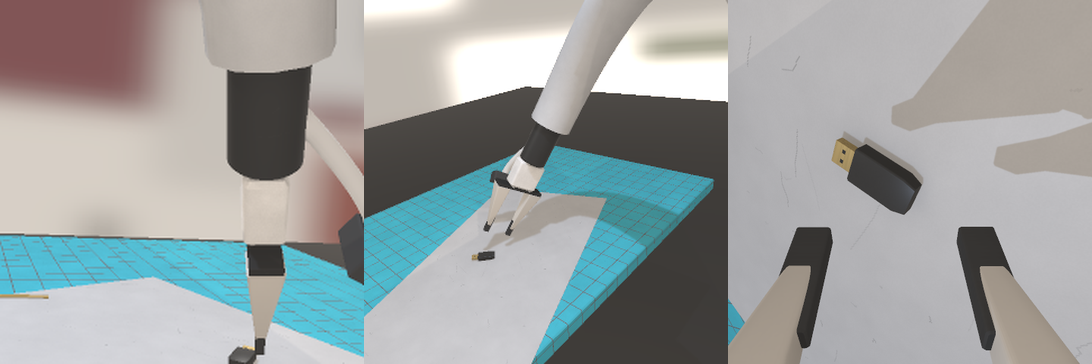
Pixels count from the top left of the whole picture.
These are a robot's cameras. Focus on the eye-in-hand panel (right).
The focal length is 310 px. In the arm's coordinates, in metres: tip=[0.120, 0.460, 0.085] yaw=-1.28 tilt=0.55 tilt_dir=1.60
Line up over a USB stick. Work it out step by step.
USB stick: at (877, 175)
Going straight down, the gripper lands at: (949, 180)
Gap right in the image ≈ -0.030 m
Gap up in the image ≈ -0.002 m
Image right, in the arm's axes = (cos(yaw), sin(yaw)) = (cos(-1.28), sin(-1.28)) = (0.287, -0.958)
Image up, in the arm's axes = (-sin(yaw), cos(yaw)) = (0.958, 0.287)
Move = gap right × image right + gap up × image up = -0.030 × (0.287, -0.958) + (-0.002) × (0.958, 0.287) = (-0.011, 0.028) m
New position = tip + move = (0.120, 0.460) + (-0.011, 0.028) = (0.109, 0.488) m
Length of the move = √((-0.011)² + 0.028²) = 0.030 m
Lined up already (within 0.02 m)? 0.030 ≥ 0.02, so no
